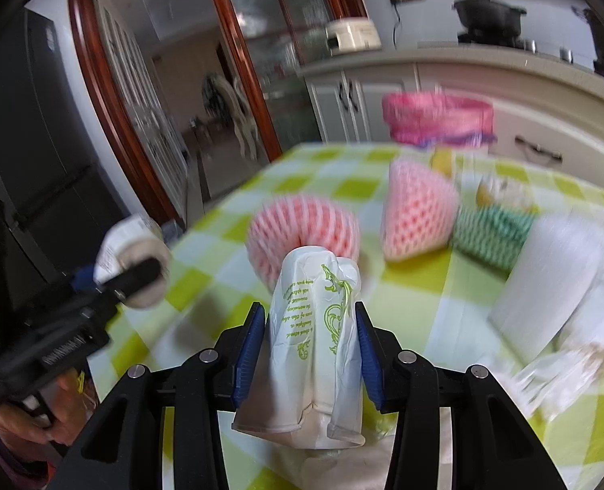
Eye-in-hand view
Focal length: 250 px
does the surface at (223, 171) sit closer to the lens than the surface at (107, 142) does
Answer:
No.
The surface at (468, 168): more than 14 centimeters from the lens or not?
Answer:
Yes.
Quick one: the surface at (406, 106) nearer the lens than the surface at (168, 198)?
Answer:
Yes.
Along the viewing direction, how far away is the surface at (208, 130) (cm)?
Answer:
About 476.0 centimeters from the camera.
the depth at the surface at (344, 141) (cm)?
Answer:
I'd say 111.4 centimeters.
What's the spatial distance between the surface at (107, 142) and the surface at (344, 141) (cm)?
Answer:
Close to 120.0 centimeters.
